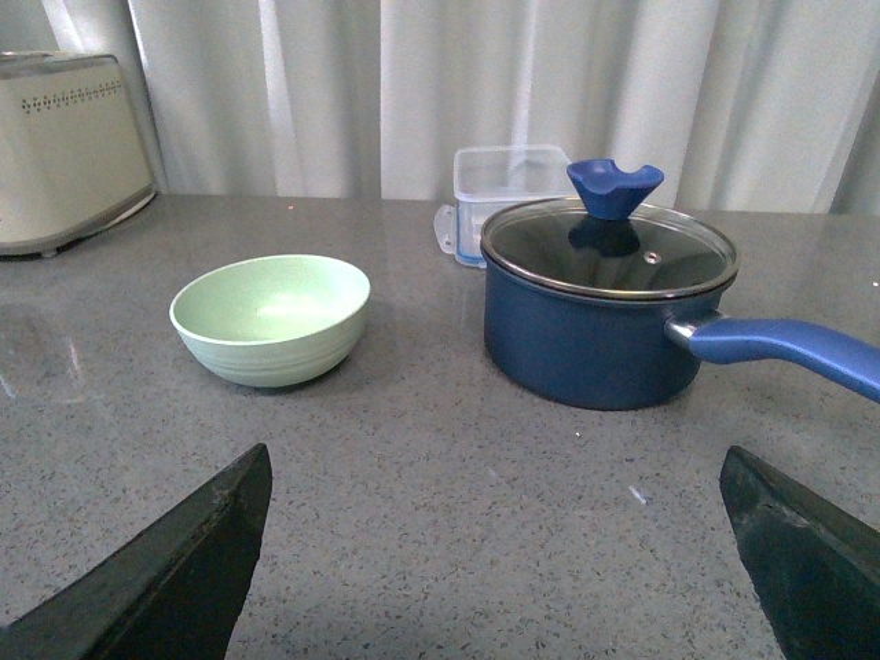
### Give your best guess for how wide the green bowl is. Give it in centimeters.
11.9 cm

### Say the depth of the green bowl. Give it in centimeters.
43.5 cm

